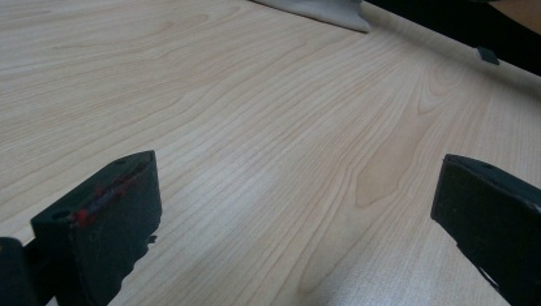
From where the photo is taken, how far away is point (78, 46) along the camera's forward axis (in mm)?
207

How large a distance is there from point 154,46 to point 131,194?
0.193 m

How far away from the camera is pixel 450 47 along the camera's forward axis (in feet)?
1.207

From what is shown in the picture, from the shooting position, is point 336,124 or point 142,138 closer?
point 142,138

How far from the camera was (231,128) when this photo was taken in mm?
177

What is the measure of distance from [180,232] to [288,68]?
173 millimetres

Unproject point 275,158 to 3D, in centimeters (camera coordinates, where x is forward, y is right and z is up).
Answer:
(16.7, 0.3, -0.3)

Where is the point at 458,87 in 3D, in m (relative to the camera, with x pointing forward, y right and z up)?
(0.288, 0.192, 0.067)

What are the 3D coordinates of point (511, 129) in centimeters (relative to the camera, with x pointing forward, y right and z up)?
(24.8, 21.3, 2.1)

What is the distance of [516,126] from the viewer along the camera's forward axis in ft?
0.832

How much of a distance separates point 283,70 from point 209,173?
0.129m

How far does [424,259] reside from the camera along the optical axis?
138 mm

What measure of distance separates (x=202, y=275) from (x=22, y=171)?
97mm

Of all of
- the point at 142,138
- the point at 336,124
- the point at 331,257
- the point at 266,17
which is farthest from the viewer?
the point at 266,17

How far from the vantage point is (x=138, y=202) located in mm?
75

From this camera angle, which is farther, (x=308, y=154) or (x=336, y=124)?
(x=336, y=124)

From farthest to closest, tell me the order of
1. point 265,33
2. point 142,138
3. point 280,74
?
point 265,33
point 280,74
point 142,138

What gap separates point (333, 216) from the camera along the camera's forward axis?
0.145 metres

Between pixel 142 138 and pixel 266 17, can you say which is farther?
pixel 266 17

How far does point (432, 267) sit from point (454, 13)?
41.5cm

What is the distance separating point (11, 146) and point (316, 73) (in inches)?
8.35

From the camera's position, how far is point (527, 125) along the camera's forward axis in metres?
0.259

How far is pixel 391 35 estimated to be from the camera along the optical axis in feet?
1.169
